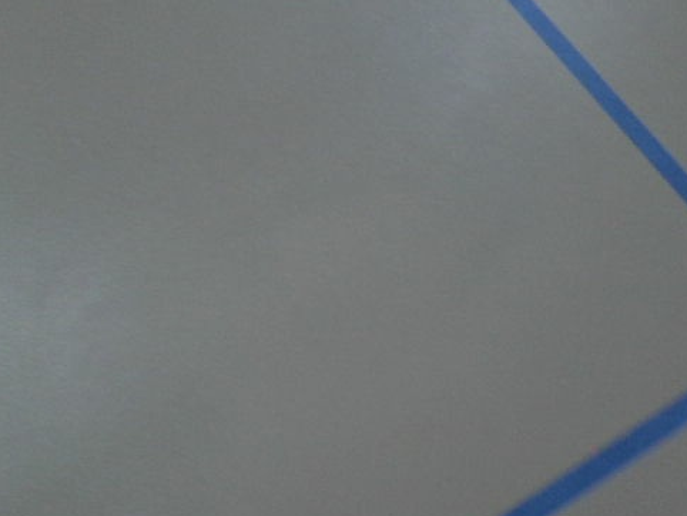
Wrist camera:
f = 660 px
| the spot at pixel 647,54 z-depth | 32.2 centimeters |
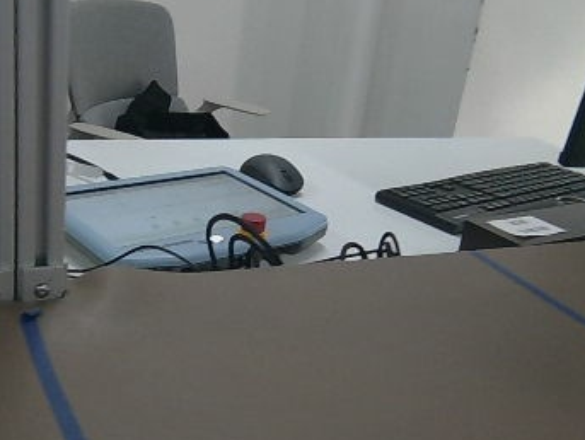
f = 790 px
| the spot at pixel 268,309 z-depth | 47.3 centimeters |
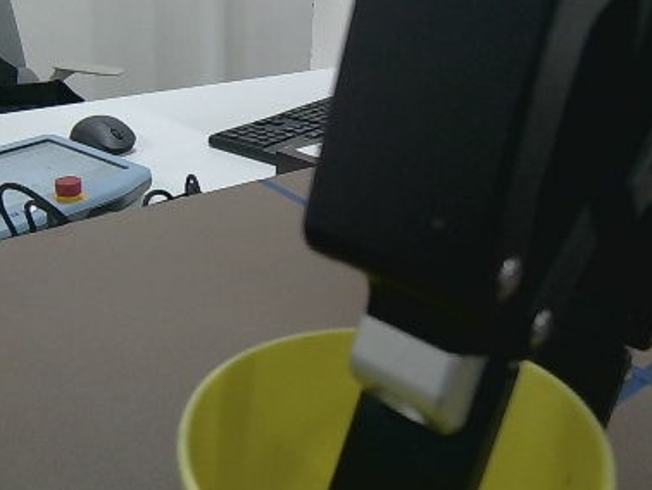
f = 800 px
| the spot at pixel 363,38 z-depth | 9.6 centimeters |
